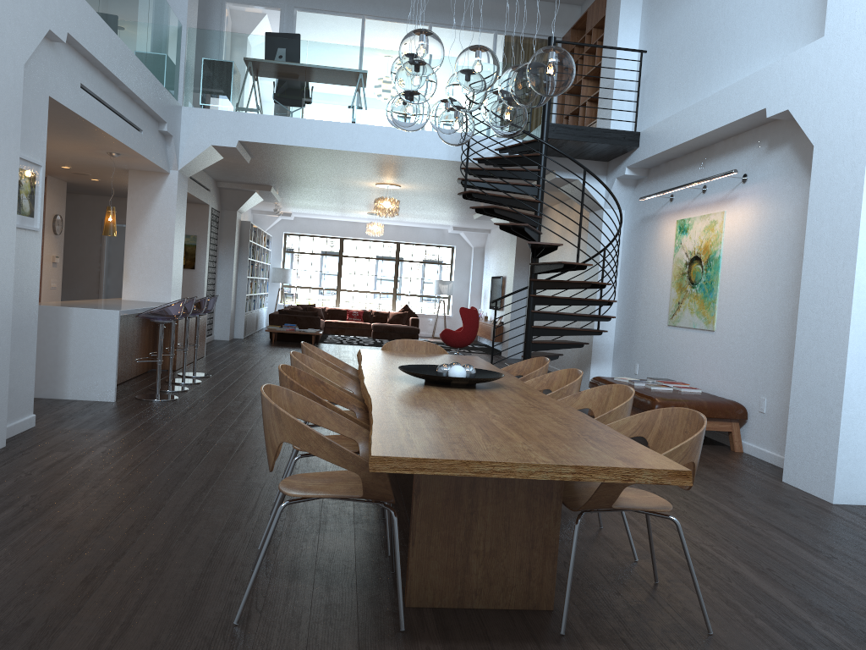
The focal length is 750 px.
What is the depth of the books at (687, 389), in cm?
743.9
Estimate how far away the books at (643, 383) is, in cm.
768.7
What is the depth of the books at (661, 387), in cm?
743.1
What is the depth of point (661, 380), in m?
8.064
